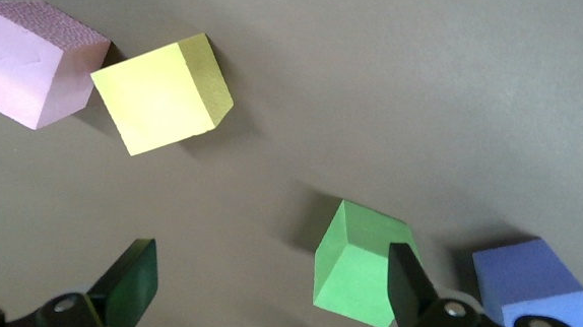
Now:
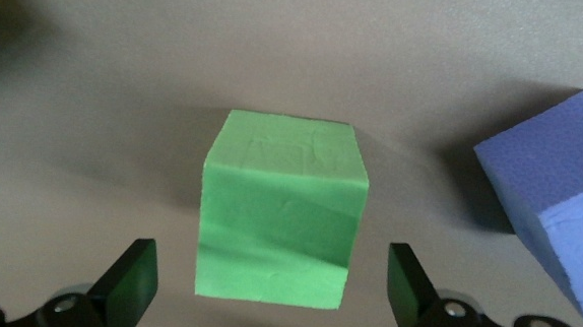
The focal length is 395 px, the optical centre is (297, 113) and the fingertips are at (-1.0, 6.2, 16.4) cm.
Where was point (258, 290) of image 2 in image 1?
[348, 310]
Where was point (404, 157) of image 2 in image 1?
[433, 251]
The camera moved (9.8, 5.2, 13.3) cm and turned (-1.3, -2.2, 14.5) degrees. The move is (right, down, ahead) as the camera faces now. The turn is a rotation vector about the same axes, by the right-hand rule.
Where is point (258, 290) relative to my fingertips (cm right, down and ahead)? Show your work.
Match in image 1: (348, 310)
Lens distortion: small
With the camera's turn undone = (348, 310) rotated by (1.3, 2.2, -14.5) degrees = (409, 280)
Disparity in x = 409 - 258 = 151 px
Pixels from centre = 409 - 297 = 112 px
Depth = (focal length * move right - pixels from centre * move ahead) / disparity = (395 * 9.8 - 112 * 13.3) / 151 = (3871 - 1489.6) / 151 = 2381.4 / 151 = 15.8 cm
Right of the camera = (x - centre x) * depth / focal length = (258 - 297) * 15.8 / 395 = -1.6 cm
Down from the camera = (y - centre y) * depth / focal length = (290 - 113) * 15.8 / 395 = 7.1 cm
From the fingertips = (right, down, depth) - fingertips = (-1.6, 7.1, 15.8) - (-1.0, 6.2, 16.4) = (-0.6, 0.9, -0.6) cm
Between the fingers? yes
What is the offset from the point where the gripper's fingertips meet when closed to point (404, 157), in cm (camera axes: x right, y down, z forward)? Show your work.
Match in image 1: (433, 251)
Lens distortion: small
With the camera's turn undone = (433, 251) rotated by (1.3, 2.2, -14.5) degrees = (479, 203)
Disparity in x = 479 - 404 = 75 px
Pixels from centre = 479 - 297 = 182 px
Depth = (focal length * move right - pixels from centre * move ahead) / disparity = (395 * 9.8 - 182 * 13.3) / 75 = (3871 - 2420.6) / 75 = 1450.4 / 75 = 19.3 cm
Right of the camera = (x - centre x) * depth / focal length = (404 - 297) * 19.3 / 395 = 5.2 cm
Down from the camera = (y - centre y) * depth / focal length = (157 - 113) * 19.3 / 395 = 2.1 cm
From the fingertips = (right, down, depth) - fingertips = (5.2, 2.1, 19.3) - (-1.0, 6.2, 16.4) = (6.2, -4.1, 2.9) cm
Between the fingers? no
